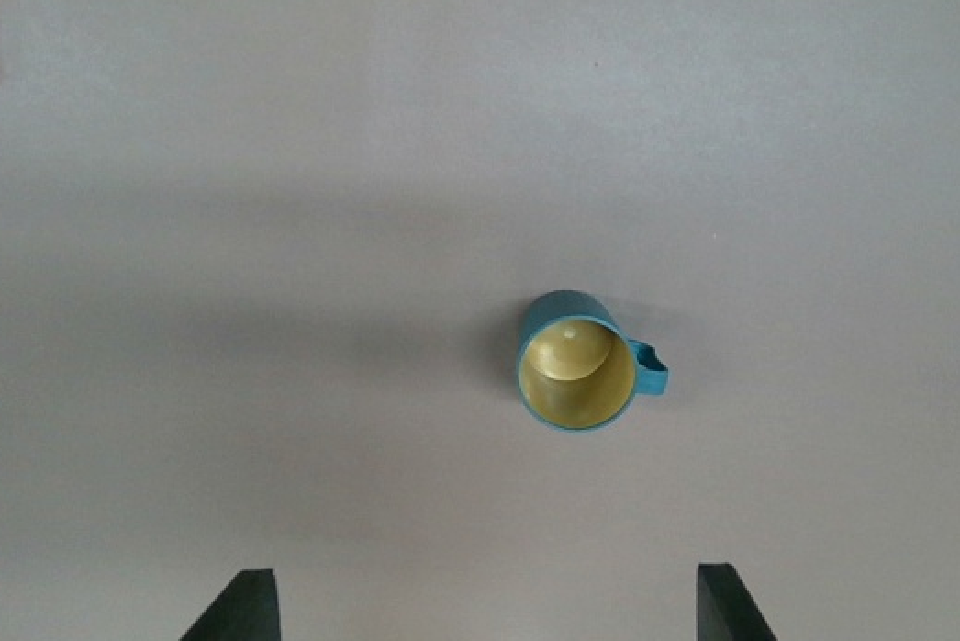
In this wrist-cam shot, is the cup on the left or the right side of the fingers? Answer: Right.
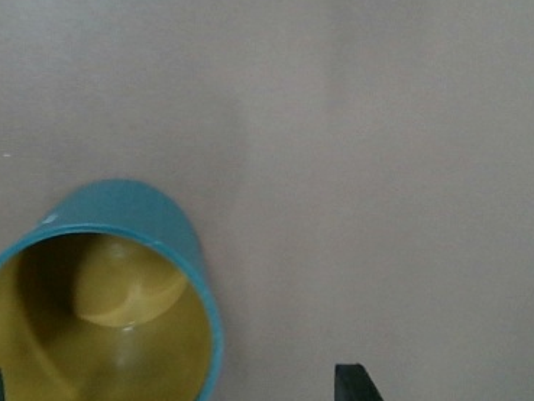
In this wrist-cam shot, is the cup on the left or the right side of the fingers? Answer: Left.
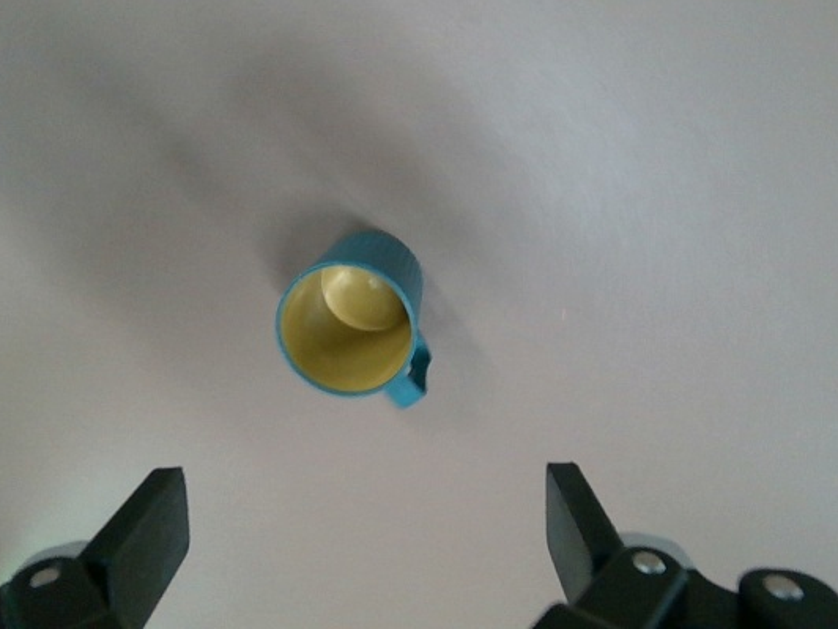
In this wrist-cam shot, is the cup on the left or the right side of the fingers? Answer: Left.
